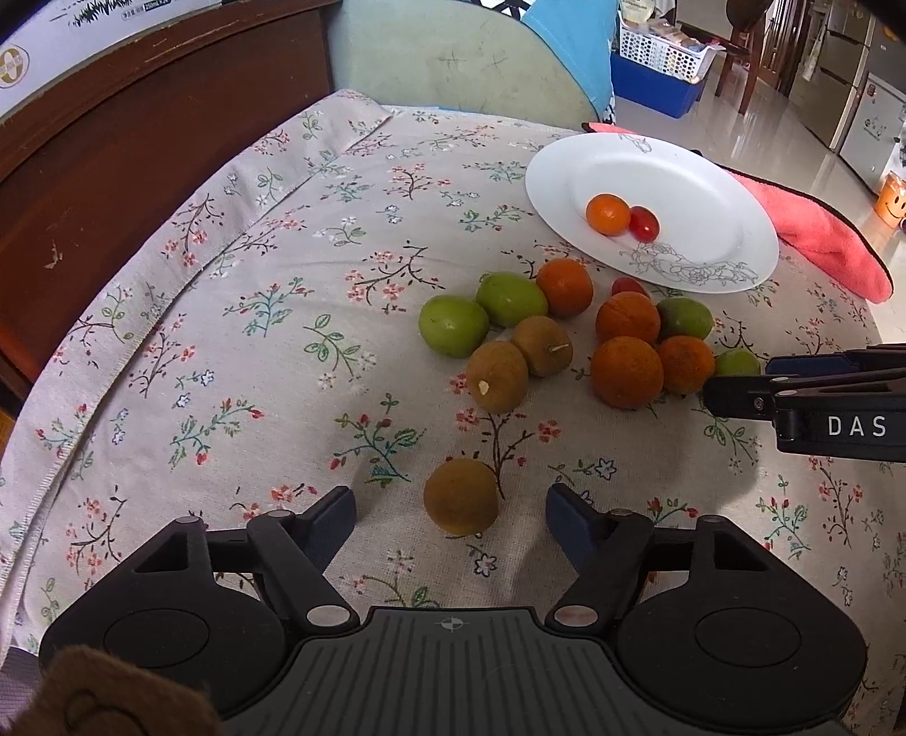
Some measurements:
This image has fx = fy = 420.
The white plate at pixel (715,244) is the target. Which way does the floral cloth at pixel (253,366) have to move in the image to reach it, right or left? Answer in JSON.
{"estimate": "right"}
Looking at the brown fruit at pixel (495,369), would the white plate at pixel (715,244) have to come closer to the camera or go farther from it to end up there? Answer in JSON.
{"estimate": "closer"}
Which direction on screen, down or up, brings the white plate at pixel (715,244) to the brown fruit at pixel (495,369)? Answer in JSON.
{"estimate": "down"}
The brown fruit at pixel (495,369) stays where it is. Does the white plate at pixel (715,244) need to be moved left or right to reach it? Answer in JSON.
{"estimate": "left"}
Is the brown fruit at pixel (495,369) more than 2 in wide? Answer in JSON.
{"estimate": false}
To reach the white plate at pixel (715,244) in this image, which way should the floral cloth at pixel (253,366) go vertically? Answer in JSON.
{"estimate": "up"}
